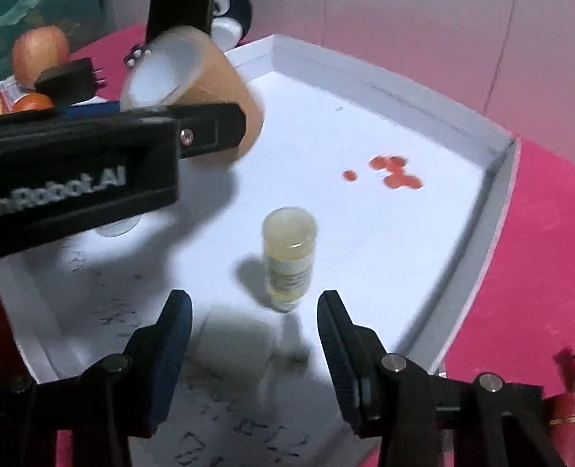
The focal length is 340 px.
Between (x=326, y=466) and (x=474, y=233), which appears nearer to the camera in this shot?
(x=326, y=466)

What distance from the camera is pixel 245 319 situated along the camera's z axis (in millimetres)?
163

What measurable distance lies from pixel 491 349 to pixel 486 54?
0.267m

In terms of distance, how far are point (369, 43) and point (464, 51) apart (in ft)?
0.340

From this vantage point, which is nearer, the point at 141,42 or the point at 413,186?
the point at 413,186

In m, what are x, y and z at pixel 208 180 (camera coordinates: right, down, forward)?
(-0.053, -0.036, 0.222)

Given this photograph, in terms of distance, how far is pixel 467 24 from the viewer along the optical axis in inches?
9.58

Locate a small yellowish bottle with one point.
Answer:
[289, 259]

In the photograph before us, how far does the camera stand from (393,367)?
0.080m

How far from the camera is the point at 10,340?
0.456ft

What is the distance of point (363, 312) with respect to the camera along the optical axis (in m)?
0.168

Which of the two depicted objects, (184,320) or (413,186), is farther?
(413,186)

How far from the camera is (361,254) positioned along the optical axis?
190 millimetres

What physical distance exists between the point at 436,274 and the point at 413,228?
34mm

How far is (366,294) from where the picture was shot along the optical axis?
0.571 feet

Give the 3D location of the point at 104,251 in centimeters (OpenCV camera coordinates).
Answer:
(-10.9, 1.3, 18.2)

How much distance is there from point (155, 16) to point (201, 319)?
308 millimetres

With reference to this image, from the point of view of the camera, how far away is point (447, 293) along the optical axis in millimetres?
163
